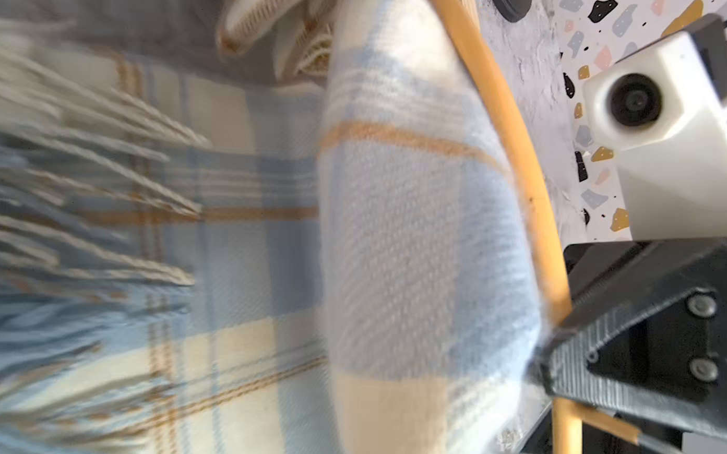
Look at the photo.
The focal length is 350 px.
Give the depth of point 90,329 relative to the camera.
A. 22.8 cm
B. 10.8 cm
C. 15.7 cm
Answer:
C. 15.7 cm
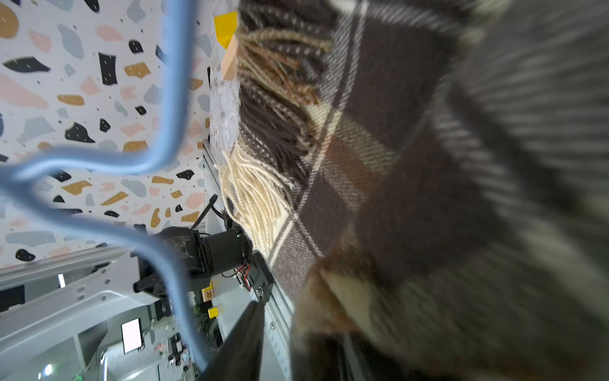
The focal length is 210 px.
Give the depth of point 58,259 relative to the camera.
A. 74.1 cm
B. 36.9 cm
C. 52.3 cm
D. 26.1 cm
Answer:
C. 52.3 cm
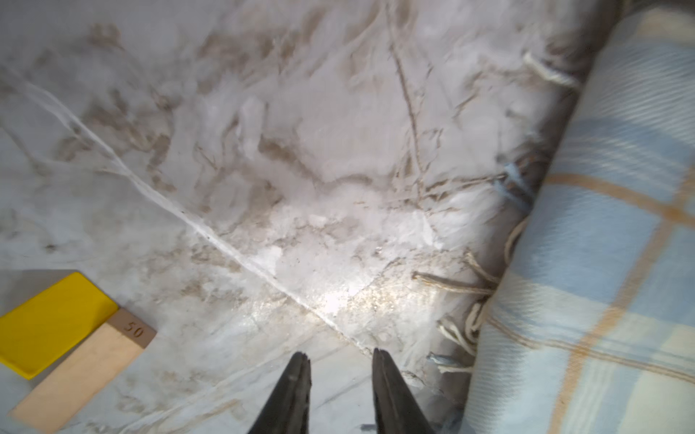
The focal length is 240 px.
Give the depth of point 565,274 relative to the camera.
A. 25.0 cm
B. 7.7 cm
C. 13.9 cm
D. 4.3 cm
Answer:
C. 13.9 cm
